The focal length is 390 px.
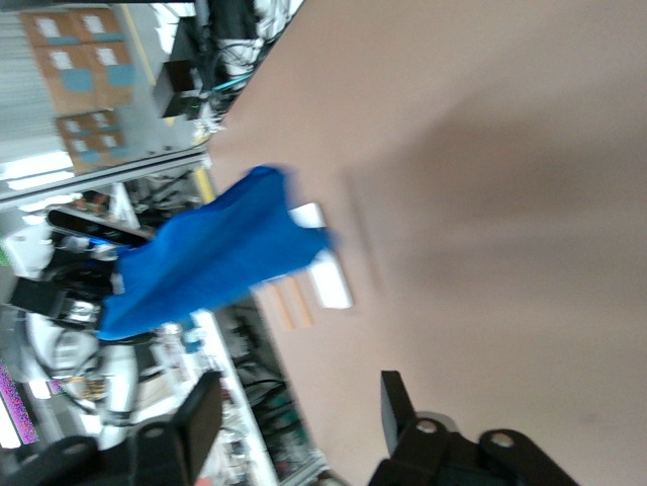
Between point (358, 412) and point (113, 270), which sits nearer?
point (113, 270)

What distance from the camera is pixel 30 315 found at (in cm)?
38.3

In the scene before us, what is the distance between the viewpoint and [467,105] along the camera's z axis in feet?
1.53

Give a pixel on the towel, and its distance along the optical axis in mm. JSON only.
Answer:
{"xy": [207, 254], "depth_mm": 272}

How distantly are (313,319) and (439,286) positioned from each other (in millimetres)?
479

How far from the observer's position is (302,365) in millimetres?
1183

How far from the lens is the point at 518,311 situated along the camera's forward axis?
1.647ft

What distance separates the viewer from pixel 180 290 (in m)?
0.26

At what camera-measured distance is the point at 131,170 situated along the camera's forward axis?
1.16 m

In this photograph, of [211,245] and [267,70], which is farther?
[267,70]

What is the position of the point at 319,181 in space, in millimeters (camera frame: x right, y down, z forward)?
(-12, -126, 788)

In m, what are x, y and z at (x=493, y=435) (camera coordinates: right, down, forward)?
(0.045, 0.051, 0.104)

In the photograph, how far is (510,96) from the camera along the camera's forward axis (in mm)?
423

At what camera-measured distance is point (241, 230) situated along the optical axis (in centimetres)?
28.2

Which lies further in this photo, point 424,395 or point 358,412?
point 358,412

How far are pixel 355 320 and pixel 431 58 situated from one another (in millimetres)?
543

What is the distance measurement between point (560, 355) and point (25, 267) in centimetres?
59.6

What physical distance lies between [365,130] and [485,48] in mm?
233
